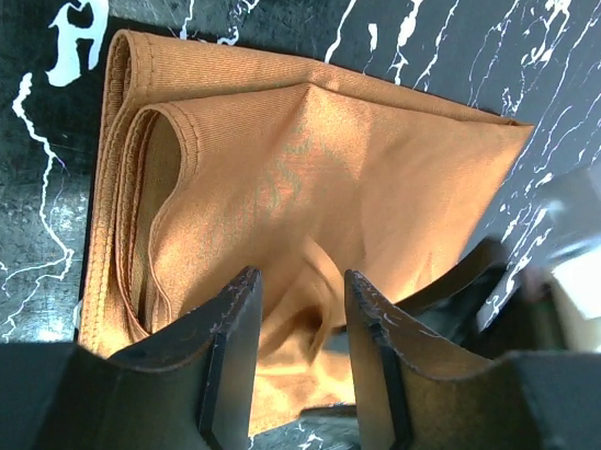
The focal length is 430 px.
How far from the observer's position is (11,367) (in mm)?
33

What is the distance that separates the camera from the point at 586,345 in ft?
0.52

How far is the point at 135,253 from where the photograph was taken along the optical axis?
0.17 metres

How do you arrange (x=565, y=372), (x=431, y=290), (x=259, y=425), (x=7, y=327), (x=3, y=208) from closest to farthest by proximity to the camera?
(x=565, y=372) < (x=3, y=208) < (x=7, y=327) < (x=431, y=290) < (x=259, y=425)

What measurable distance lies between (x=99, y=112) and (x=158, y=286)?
0.07 metres

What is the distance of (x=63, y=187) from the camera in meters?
0.14

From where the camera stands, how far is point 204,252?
0.18 meters

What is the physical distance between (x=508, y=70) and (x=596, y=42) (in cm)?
9.4

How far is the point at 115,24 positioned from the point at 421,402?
131 millimetres

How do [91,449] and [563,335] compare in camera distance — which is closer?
[91,449]

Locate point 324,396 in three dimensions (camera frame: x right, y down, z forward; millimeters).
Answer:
(18, 130, 322)

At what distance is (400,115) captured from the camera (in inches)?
8.18

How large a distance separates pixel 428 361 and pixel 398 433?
0.01 m

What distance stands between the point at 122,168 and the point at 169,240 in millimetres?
33

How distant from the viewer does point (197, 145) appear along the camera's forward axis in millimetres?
138

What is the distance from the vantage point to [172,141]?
14.9 centimetres

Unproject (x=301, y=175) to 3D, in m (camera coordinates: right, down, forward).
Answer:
(0.000, -0.022, 0.192)

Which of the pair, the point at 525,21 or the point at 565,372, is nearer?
the point at 565,372

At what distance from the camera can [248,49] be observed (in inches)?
5.91

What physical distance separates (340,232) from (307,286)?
1.37 inches

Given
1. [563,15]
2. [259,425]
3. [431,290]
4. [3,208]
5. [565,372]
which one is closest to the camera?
[565,372]

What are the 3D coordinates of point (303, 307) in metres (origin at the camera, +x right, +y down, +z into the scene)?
(0.002, 0.046, 0.243)
